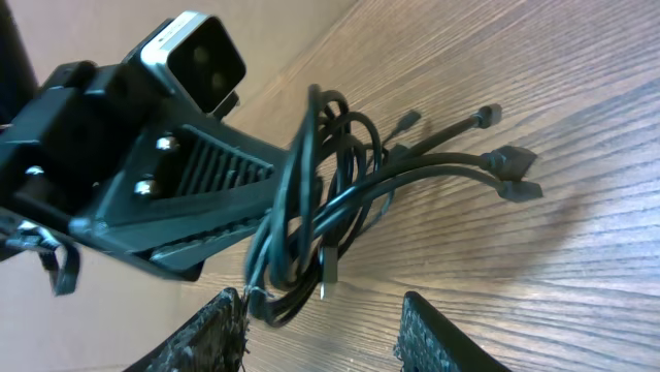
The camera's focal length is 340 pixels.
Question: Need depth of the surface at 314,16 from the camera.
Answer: 50 centimetres

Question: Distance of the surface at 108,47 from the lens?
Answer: 59 centimetres

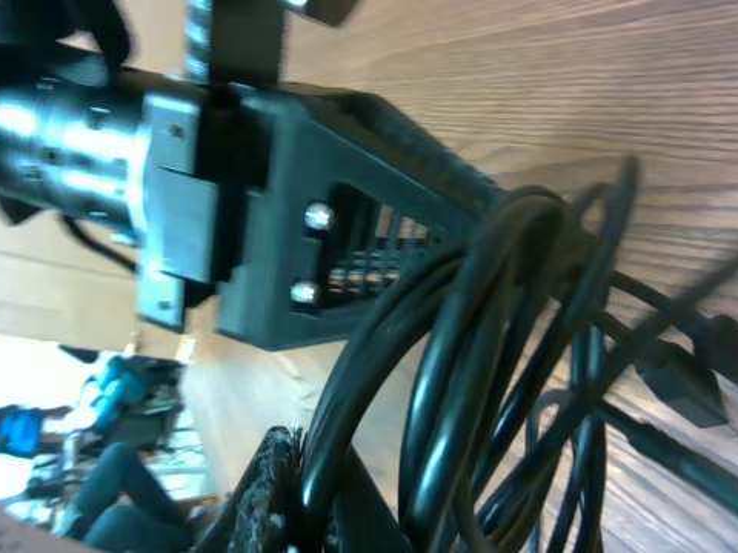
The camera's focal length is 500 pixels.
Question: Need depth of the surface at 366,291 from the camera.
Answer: 14 centimetres

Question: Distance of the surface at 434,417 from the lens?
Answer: 8 centimetres

